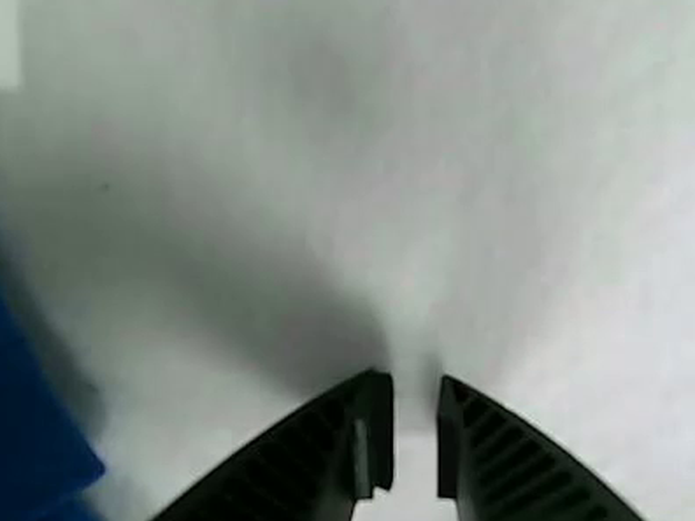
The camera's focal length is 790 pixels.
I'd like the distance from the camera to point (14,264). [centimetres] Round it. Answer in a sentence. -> From where the picture was taken, point (14,264) is about 13 cm away.
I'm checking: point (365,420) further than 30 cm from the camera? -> No.
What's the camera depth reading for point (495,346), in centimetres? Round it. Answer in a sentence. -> From the lens, point (495,346) is about 13 cm away.
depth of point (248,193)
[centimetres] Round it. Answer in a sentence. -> The camera's distance to point (248,193) comes out to 12 cm.
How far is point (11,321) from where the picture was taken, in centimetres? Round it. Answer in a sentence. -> The estimated depth of point (11,321) from the camera is 12 cm.
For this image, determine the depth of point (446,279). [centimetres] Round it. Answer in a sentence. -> Looking through the camera, point (446,279) is about 13 cm away.
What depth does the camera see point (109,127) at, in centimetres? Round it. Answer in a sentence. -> The scene depth at point (109,127) is 12 cm.
